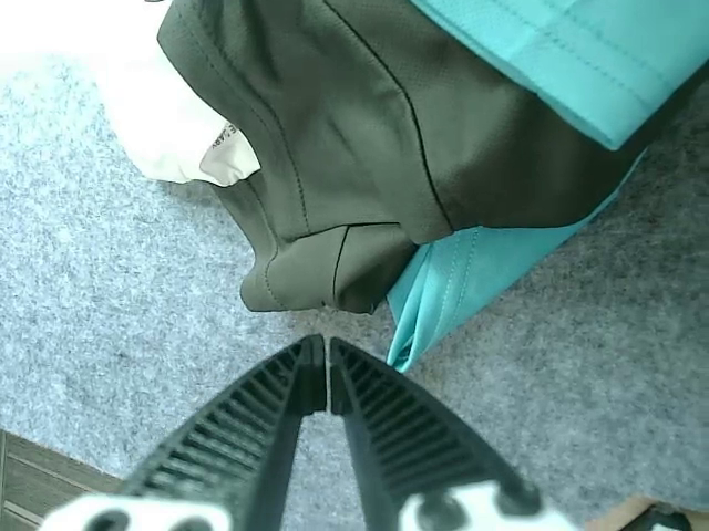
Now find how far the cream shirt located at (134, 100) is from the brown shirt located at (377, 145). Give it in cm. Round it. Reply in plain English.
That's roughly 10 cm.
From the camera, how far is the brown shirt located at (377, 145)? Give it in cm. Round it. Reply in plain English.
About 16 cm from the camera.
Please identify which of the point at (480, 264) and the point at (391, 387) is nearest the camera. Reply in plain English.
I'd say the point at (391, 387).
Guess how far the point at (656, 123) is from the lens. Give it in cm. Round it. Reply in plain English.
The camera is 13 cm from the point at (656, 123).
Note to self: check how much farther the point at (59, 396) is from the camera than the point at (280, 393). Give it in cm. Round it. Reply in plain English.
About 17 cm.
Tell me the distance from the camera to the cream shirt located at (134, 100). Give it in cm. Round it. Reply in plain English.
19 cm.
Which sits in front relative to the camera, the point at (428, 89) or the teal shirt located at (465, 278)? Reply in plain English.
It looks like the point at (428, 89) is nearer.
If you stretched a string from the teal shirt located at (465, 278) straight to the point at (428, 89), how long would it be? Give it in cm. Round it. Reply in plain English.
Just about 7 cm.
